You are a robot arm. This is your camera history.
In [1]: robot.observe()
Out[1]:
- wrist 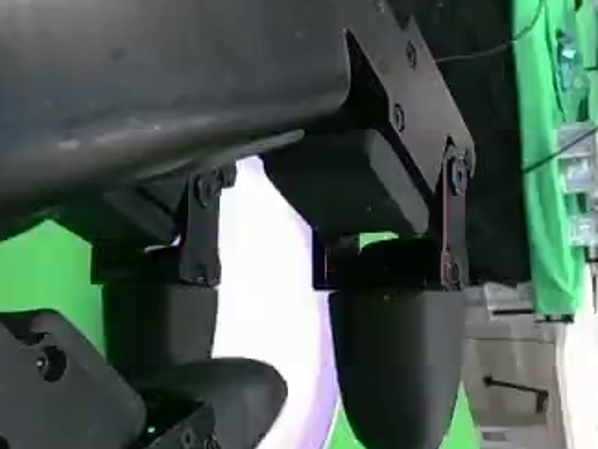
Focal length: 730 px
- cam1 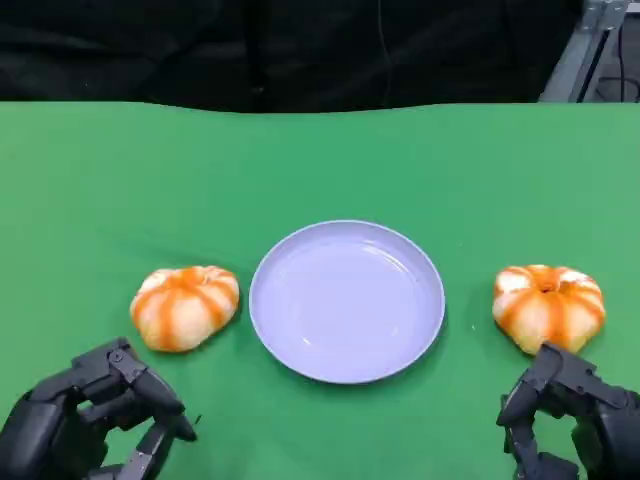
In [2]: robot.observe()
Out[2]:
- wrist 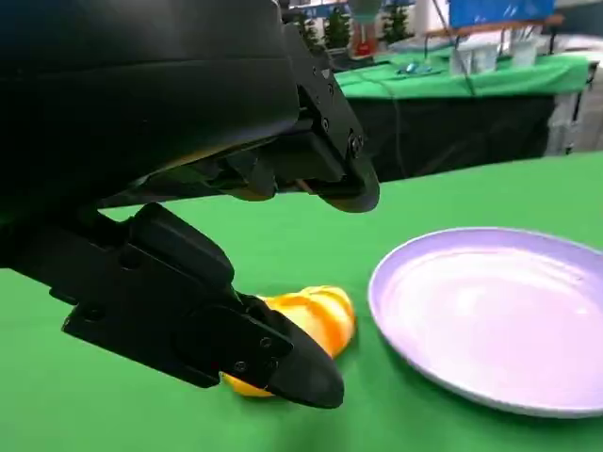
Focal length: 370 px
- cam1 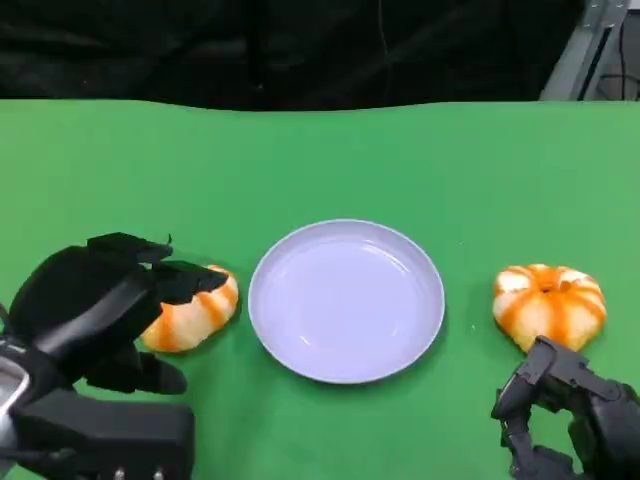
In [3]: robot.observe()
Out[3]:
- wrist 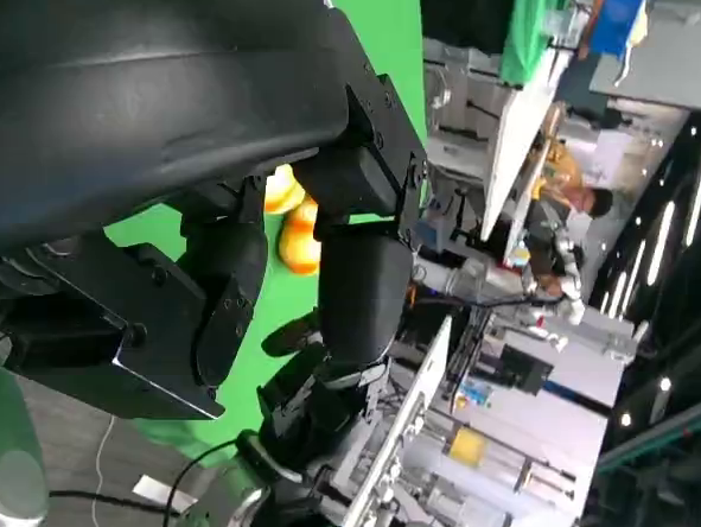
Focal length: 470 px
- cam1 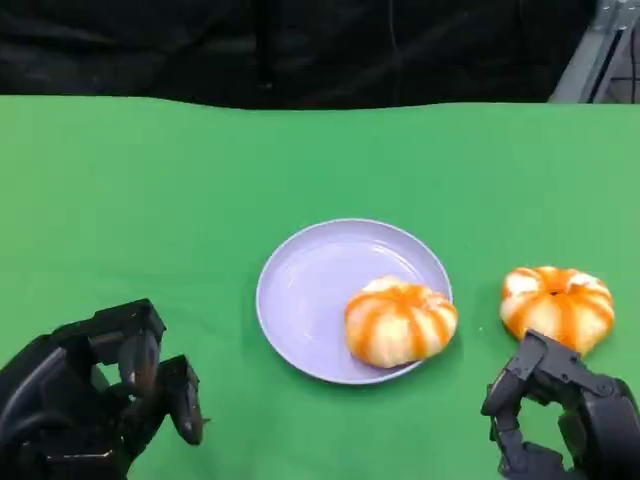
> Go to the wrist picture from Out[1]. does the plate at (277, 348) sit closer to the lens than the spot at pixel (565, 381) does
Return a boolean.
true
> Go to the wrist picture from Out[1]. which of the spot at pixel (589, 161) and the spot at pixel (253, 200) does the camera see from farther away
the spot at pixel (589, 161)
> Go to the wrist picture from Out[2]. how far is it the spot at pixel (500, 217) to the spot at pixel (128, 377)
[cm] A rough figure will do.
40 centimetres
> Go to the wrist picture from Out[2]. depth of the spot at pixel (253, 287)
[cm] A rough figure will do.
36 centimetres
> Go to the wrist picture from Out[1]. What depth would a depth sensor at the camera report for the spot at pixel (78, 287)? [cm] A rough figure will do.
31 centimetres
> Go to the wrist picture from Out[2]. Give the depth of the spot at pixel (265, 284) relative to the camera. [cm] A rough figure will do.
36 centimetres
